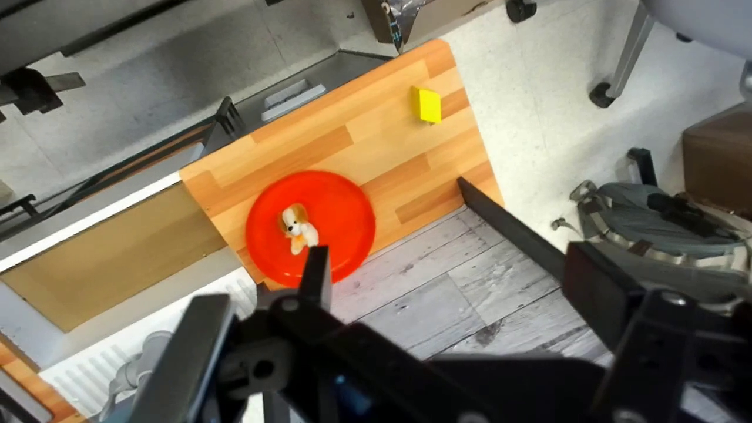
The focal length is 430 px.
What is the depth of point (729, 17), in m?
0.674
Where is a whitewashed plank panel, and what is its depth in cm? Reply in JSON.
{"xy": [423, 299], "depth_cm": 51.7}
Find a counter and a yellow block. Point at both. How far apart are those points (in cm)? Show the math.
Counter: at (370, 126), depth ≈ 58.2 cm
Yellow block: at (428, 106), depth ≈ 54.4 cm
Offset across the image ≈ 7.6 cm
Depth offset = 58.2 - 54.4 = 3.8 cm
Straight-line distance = sqrt(offset across the image^2 + depth offset^2) = sqrt(7.6^2 + 3.8^2) = 8.5 cm
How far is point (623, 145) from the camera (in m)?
1.319
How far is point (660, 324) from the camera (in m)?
0.101
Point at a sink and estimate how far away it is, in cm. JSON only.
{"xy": [176, 288], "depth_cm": 64.6}
